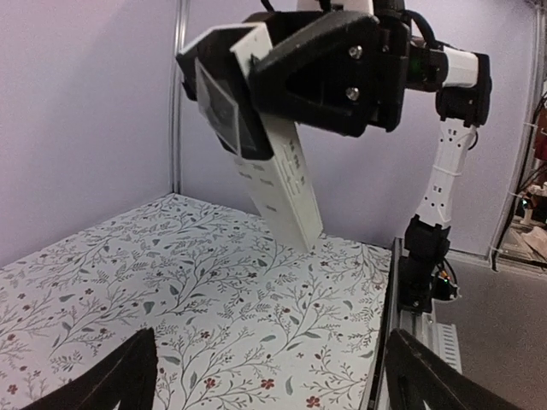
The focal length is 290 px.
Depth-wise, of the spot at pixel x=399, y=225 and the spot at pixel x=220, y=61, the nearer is the spot at pixel x=220, y=61.
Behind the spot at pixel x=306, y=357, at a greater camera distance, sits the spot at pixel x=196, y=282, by 14.5 cm.
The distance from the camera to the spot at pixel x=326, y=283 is 54.9 cm.
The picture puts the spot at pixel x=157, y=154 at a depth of 88.3 cm.
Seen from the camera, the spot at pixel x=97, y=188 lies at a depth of 68.1 cm.
